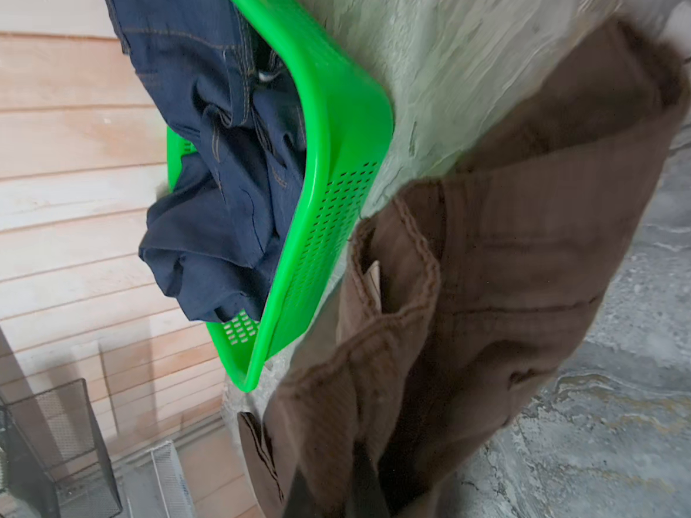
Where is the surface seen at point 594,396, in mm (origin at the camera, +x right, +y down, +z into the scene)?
(135, 70, 227)

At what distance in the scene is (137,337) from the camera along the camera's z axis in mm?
673

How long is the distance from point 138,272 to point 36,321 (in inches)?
5.78

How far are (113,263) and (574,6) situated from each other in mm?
572

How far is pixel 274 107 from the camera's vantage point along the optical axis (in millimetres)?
287

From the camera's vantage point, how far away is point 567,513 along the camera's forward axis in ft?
0.849

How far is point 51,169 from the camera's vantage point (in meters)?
0.410

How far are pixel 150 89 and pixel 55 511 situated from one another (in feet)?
2.468

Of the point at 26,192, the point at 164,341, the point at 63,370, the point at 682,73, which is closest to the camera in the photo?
the point at 682,73

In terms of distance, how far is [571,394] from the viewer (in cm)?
23.6

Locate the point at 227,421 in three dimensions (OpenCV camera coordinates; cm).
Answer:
(-29.6, 37.5, 97.8)

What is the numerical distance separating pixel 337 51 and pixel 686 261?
0.783ft

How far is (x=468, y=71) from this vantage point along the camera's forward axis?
23.6 centimetres

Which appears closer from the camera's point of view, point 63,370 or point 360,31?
point 360,31

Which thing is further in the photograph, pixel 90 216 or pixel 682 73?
pixel 90 216

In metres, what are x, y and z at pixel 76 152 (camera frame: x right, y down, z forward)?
(-0.295, -0.109, 0.413)

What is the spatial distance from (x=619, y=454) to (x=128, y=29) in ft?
1.460

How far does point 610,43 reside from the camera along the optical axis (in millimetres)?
171

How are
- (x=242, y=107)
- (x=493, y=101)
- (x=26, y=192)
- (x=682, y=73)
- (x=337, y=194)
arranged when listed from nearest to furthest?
(x=682, y=73), (x=493, y=101), (x=337, y=194), (x=242, y=107), (x=26, y=192)

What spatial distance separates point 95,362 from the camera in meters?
0.660

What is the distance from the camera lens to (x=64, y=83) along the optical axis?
36.3 cm

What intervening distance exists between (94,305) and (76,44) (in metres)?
0.362
